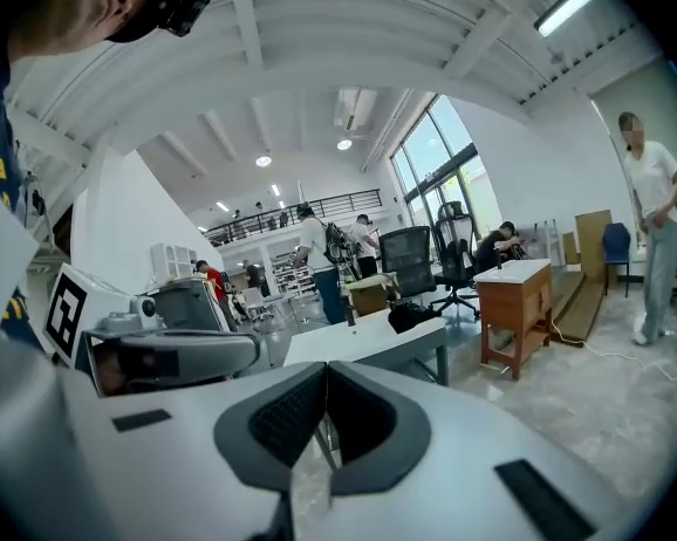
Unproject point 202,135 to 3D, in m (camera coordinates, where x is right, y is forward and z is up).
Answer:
(-3.951, 3.589, 4.049)

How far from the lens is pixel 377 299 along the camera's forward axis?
125.2cm

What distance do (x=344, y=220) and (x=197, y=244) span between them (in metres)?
4.804

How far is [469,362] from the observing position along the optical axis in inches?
47.07

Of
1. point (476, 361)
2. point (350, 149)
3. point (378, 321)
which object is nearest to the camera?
point (378, 321)

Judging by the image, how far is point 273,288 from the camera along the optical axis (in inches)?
229.06

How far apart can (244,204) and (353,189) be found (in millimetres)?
4161

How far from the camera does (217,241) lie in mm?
5535

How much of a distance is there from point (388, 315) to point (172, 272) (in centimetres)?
316.7

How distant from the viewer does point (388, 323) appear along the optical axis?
927 mm

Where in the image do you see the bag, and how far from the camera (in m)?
(414, 315), 0.829 m

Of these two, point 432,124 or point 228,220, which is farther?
point 228,220

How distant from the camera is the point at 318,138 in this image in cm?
534.1

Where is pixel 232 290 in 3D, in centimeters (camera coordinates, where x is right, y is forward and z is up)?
(-179.5, 268.3, -34.4)

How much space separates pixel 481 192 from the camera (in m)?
3.273

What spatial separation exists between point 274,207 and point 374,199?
3.832m

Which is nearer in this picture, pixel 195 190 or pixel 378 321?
pixel 378 321

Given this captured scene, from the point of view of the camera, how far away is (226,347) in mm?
108
